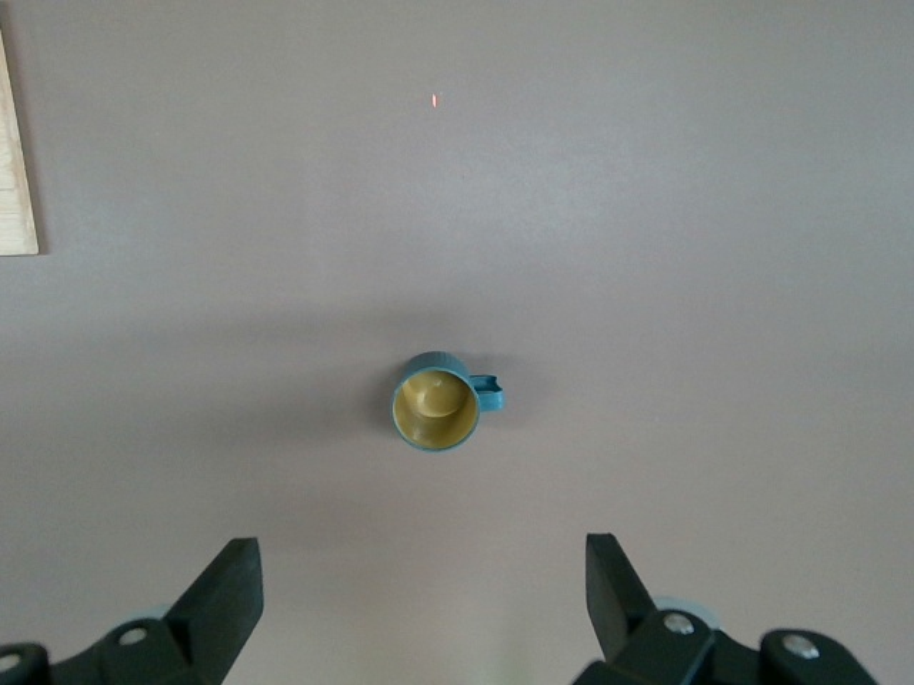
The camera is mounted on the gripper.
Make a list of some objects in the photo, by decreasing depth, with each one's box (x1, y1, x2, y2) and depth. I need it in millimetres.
1. blue mug: [391, 351, 504, 452], 600 mm
2. light wooden board: [0, 34, 39, 255], 561 mm

